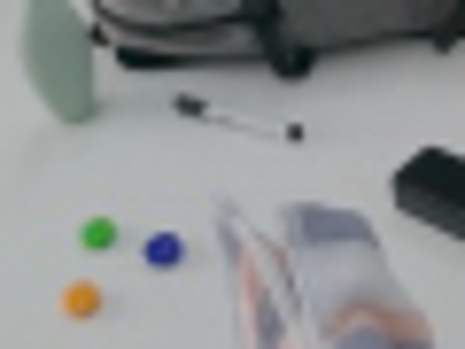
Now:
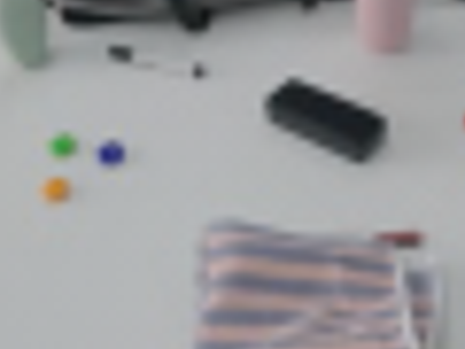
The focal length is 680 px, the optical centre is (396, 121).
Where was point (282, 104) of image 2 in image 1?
[416, 184]
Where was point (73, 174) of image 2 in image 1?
[108, 278]
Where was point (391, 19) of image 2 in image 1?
out of view
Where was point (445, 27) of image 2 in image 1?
out of view
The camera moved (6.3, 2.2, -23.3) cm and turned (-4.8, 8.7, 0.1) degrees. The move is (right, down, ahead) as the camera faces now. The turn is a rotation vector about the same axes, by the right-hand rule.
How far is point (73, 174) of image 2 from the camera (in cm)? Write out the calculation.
Match in image 1: (108, 278)
Lens distortion: too large to triangulate
Depth ≈ 67.7 cm
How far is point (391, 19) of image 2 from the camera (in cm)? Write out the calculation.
Match in image 1: out of view, so can't triangulate
Depth ≈ 83.9 cm
